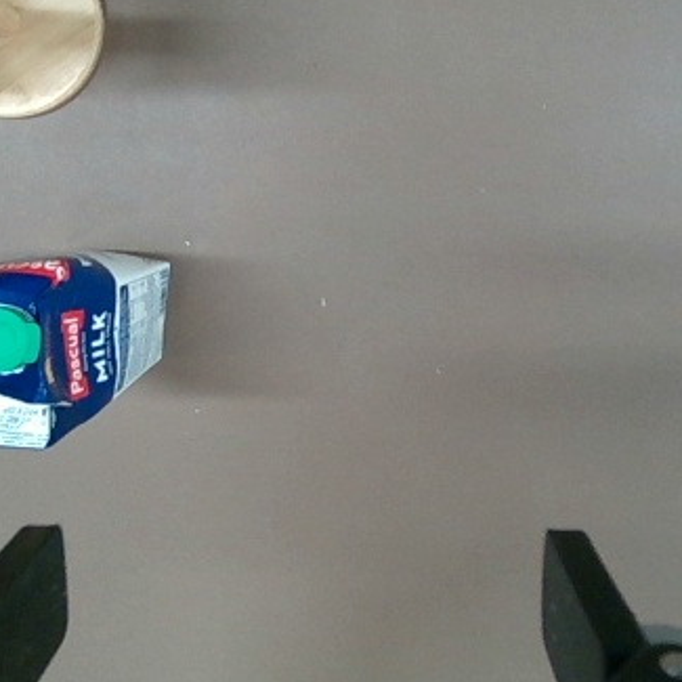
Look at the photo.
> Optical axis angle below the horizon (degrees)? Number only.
78
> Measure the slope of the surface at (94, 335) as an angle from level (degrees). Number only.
78
